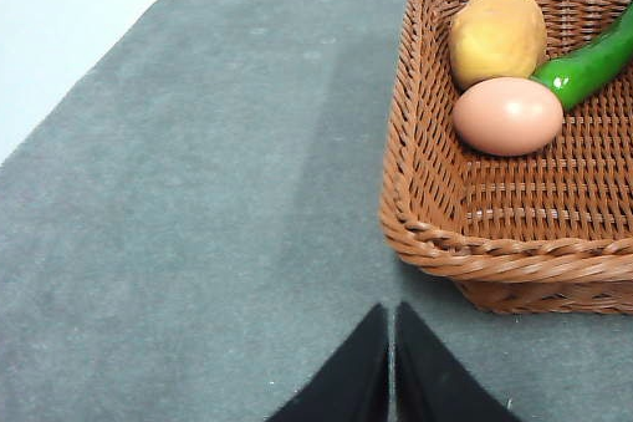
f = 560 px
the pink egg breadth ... 5.9 centimeters
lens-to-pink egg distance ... 29.9 centimeters
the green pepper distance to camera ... 33.7 centimeters
